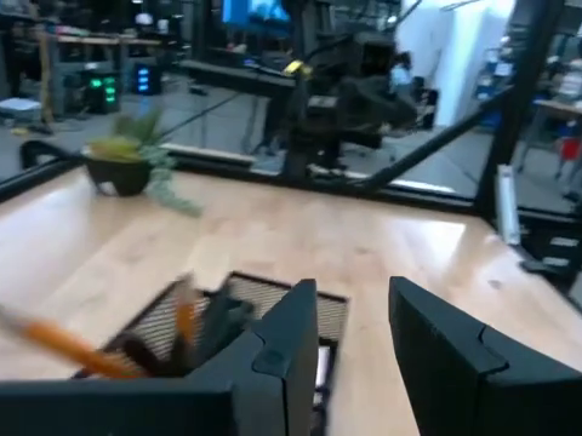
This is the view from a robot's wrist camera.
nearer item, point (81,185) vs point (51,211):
Point (51,211)
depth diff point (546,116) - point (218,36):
3151 millimetres
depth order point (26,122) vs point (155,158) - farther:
Point (26,122)
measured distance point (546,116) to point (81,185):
5218 millimetres
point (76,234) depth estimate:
453 millimetres
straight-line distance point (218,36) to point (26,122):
3145 millimetres
